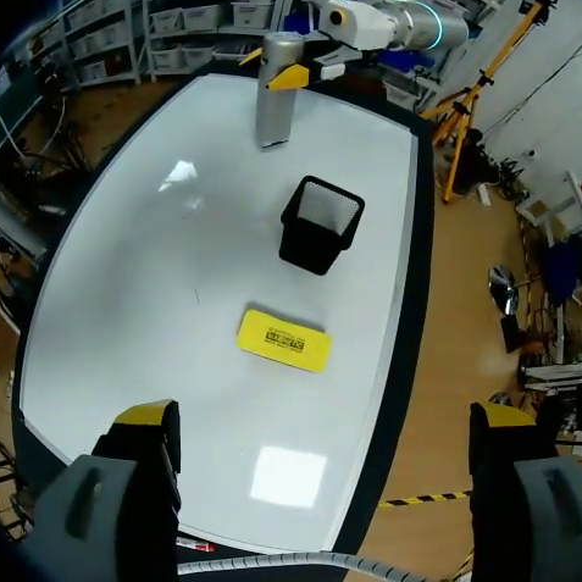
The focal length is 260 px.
Operator: Length of the eraser (longest side)? No need to be exact.
Robot: 11cm
Operator: With the gripper opened to 3cm, will the eraser fit between the fingers? Write 1 for yes and 0 for no.
Robot: 0
Operator: Now find how far the eraser at (283,339) is from the probe at (276,105). No need to be exact.
Robot: 30cm
